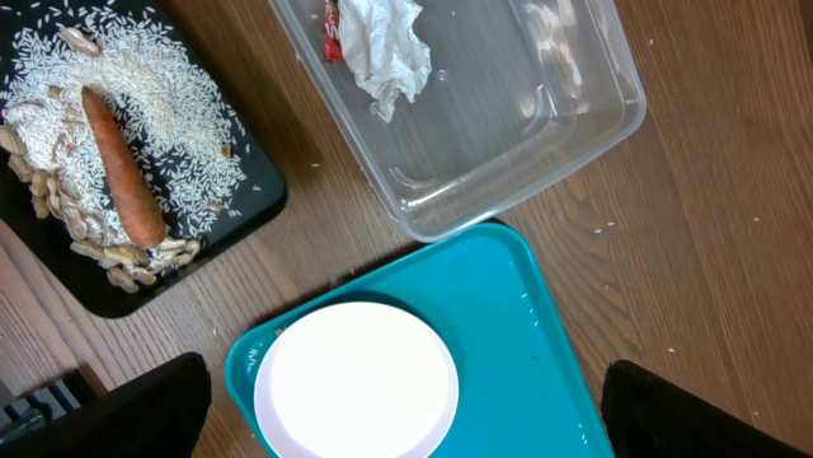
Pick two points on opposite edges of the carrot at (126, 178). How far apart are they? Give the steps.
Real size ≈ 12.6 cm
Opposite edges: (93, 91), (152, 247)
Apparent size = √((152 − 93)² + (247 − 91)²) = 167 px
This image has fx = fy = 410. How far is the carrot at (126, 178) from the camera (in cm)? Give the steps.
Distance = focal length × real size / apparent size = 410 × 12.6 / 167 = 30.9 cm
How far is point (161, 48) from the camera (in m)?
0.31
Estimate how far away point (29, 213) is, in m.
0.32
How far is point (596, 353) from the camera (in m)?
0.43
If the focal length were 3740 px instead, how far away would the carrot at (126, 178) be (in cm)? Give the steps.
Distance = focal length × real size / apparent size = 3740 × 12.6 / 167 = 282.2 cm
